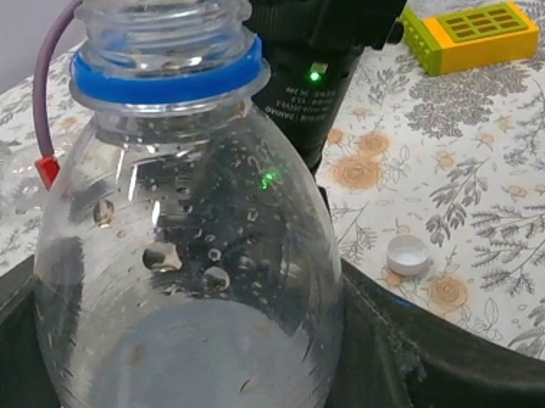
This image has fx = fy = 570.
If pixel size alone were used to judge real size, would that method underestimate or overestimate the bottle at (189, 266) relative to the white cap at (406, 253)?
Answer: Overestimate.
If the camera rolled a full turn around its lens axis, which side of the image would the white cap at (406, 253) be on, left or right?
Answer: Right.
If a fog effect that thickens with distance were added to this image, which of the bottle at (189, 266) or the white cap at (406, 253) would stay more clearly visible?
Answer: The bottle.
If the arm picks up objects in order from the left of the image to the right, which does it grab first, the bottle at (189, 266) or the white cap at (406, 253)?
Answer: The bottle.
